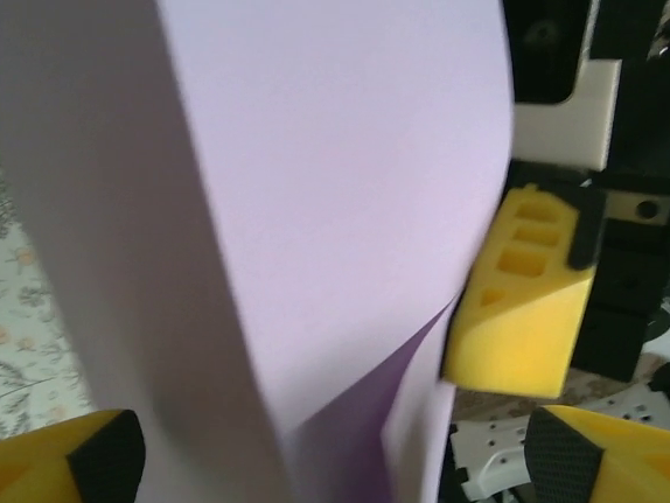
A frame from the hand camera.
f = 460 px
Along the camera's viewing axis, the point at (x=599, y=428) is seventy-eight millimetres out.
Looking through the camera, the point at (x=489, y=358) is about ninety-nine millimetres away.
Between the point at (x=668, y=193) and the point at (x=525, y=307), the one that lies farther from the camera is the point at (x=668, y=193).
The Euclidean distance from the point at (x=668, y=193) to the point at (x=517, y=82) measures fifty-nine millimetres.
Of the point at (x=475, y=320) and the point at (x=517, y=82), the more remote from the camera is the point at (x=517, y=82).
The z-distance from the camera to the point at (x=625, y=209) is one hundred fifty millimetres.
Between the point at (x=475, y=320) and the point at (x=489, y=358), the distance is ten millimetres.
